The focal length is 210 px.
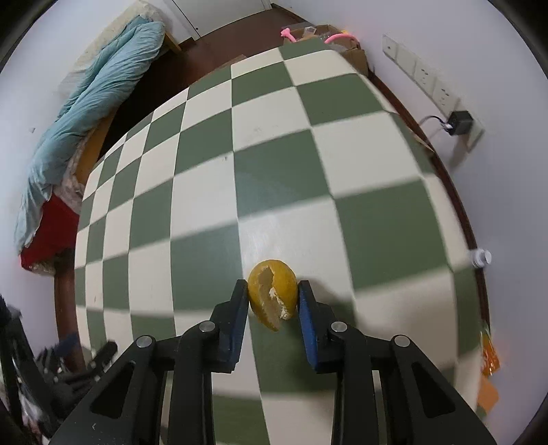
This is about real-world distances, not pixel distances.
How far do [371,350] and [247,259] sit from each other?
121mm

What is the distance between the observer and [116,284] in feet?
0.72

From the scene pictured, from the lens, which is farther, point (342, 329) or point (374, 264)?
point (374, 264)

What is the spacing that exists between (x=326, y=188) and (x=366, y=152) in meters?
0.05

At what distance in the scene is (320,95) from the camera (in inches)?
7.43

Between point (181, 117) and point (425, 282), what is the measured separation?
0.35m

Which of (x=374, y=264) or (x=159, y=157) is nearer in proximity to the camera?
(x=374, y=264)

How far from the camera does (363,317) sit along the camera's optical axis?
131mm

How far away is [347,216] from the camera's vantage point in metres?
0.15

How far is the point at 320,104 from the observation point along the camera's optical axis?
0.18 meters

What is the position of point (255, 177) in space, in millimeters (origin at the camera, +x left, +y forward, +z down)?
(15, 186, -50)

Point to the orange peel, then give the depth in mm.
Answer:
[272,294], 107 mm

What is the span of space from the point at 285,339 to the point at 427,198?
156 millimetres

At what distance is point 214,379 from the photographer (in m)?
0.15

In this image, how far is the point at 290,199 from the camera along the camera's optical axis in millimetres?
170

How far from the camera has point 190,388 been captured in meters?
0.04

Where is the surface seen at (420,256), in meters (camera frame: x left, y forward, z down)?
(-0.108, 0.127, 0.017)

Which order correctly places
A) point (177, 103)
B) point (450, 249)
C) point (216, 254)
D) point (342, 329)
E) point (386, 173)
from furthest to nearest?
point (177, 103) → point (216, 254) → point (386, 173) → point (450, 249) → point (342, 329)

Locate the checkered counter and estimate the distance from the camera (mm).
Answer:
(274, 164), 183 mm
